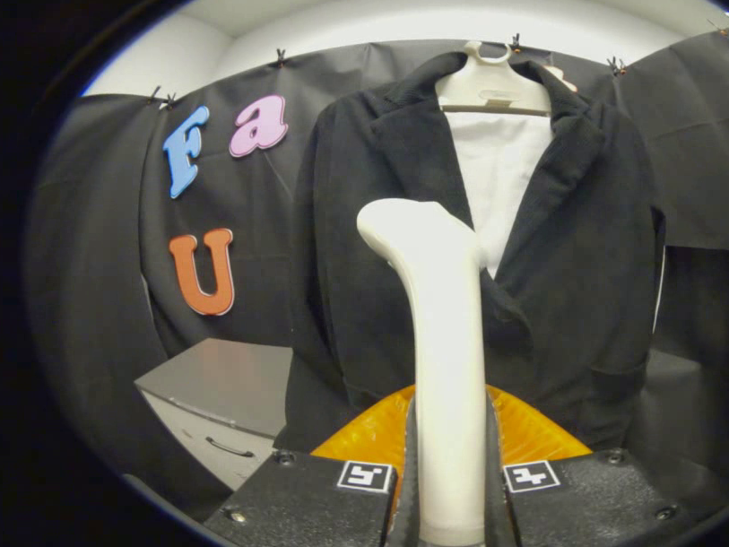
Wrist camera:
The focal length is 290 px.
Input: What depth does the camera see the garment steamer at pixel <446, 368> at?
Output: 4.2 in.
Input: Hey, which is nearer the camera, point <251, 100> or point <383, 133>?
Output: Point <383, 133>.
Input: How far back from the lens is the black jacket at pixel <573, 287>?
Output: 8.1 in.
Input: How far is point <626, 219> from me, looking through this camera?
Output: 7.3 in.
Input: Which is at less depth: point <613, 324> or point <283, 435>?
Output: Point <613, 324>.
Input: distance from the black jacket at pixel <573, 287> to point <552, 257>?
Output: 1.5 in.
